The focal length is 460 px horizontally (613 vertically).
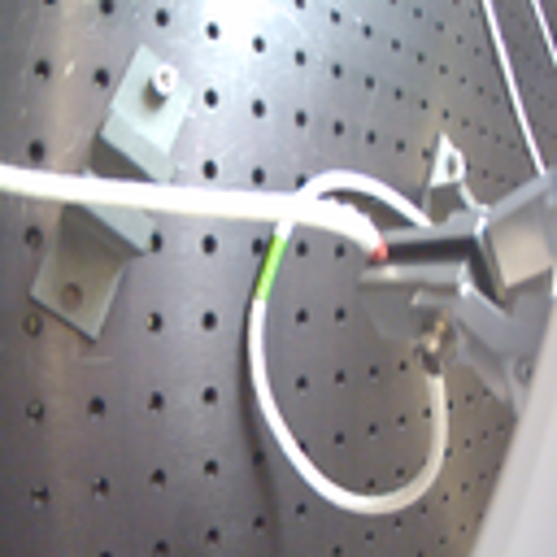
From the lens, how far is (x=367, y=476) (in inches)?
9.60

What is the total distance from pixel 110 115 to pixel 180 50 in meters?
0.055

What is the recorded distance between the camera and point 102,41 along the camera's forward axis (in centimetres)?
16.4

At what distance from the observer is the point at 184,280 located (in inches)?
7.29

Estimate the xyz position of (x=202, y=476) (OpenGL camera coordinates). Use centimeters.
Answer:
(-3.5, -6.3, -18.8)

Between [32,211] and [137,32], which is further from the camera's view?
[137,32]

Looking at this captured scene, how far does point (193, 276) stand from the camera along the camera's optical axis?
18.7 centimetres

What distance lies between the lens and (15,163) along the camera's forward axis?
146 mm

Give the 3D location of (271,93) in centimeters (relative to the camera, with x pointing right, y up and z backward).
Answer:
(-0.5, 6.7, -20.9)

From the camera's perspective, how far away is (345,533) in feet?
0.771

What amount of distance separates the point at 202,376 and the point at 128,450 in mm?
39

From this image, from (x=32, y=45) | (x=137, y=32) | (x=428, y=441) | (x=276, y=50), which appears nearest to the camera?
(x=32, y=45)

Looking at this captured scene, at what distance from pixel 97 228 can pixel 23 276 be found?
0.033 meters

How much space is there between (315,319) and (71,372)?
116 millimetres

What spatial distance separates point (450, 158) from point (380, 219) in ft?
0.240

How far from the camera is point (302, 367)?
0.219 meters

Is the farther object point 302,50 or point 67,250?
point 302,50

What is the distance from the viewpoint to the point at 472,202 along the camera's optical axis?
0.844 ft

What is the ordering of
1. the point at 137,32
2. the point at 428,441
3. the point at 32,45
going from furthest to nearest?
the point at 428,441 > the point at 137,32 > the point at 32,45

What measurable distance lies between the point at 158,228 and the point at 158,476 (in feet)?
0.257

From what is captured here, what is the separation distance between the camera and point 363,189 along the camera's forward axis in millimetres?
236

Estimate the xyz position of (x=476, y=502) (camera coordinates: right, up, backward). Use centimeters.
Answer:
(14.6, -12.5, -31.0)

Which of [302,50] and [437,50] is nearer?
[302,50]
